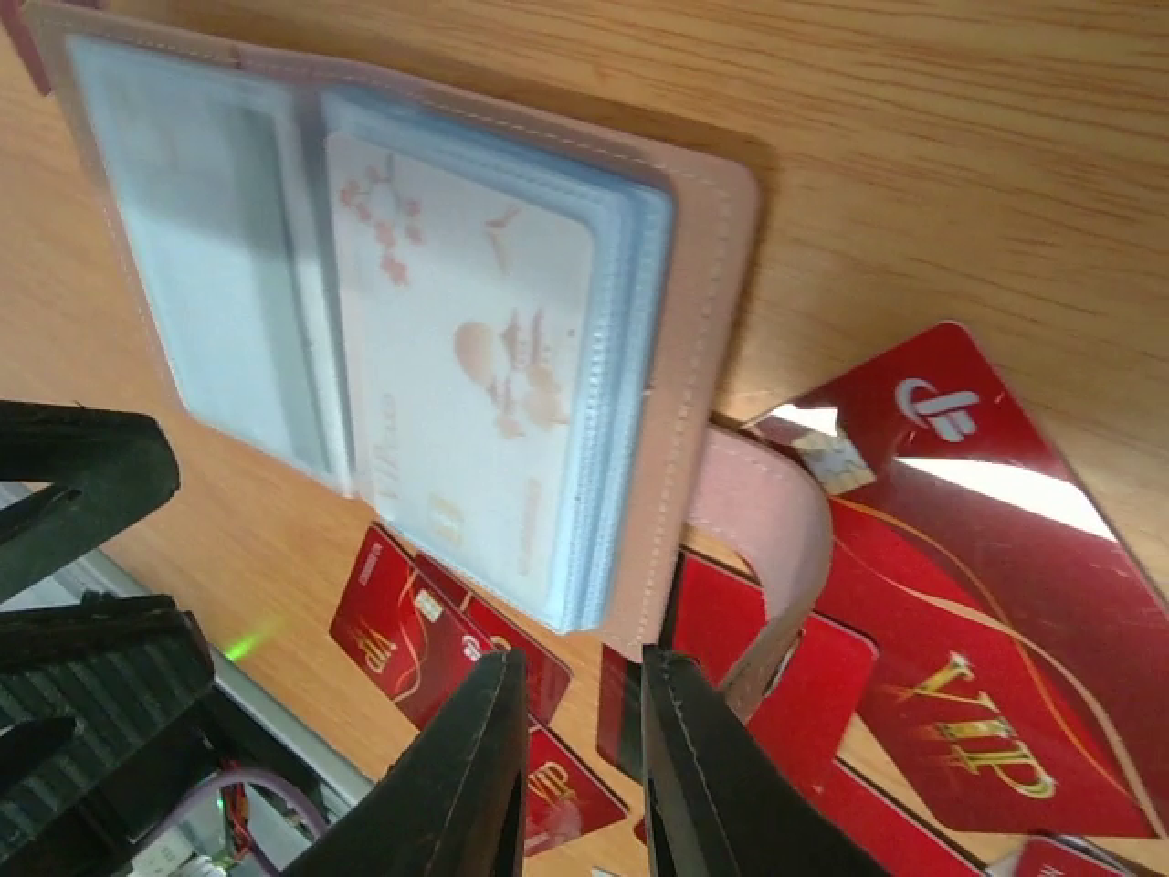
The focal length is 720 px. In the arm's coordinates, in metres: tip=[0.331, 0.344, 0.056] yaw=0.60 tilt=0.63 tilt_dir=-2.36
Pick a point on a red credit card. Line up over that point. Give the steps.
Red credit card: pixel (1016, 702)
Going straight down, the gripper lands at: (724, 525)
Error right in the picture ≈ 0.049 m
Error up in the picture ≈ -0.014 m
Picture right, in the arm's axes = (cos(yaw), sin(yaw)) = (cos(0.60), sin(0.60)) = (0.825, 0.565)
Picture up, in the arm's axes = (-sin(yaw), cos(yaw)) = (-0.565, 0.825)
Move = error right × picture right + error up × picture up = 0.049 × (0.825, 0.565) + (-0.014) × (-0.565, 0.825) = (0.048, 0.016) m
Target = tip + move = (0.331, 0.344) + (0.048, 0.016) = (0.379, 0.360) m
Length of the move = √(0.048² + 0.016²) = 0.051 m
Already lined up (within 0.02 m)? 0.051 ≥ 0.02, so no
